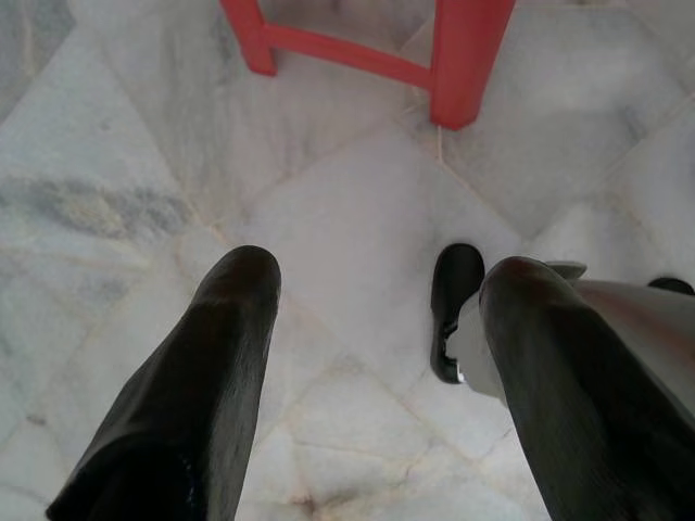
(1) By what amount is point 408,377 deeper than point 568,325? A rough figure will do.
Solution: about 57 cm
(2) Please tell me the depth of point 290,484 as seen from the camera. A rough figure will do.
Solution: about 67 cm
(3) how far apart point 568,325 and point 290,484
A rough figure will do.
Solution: about 70 cm
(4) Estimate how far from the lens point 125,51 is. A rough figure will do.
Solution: about 66 cm
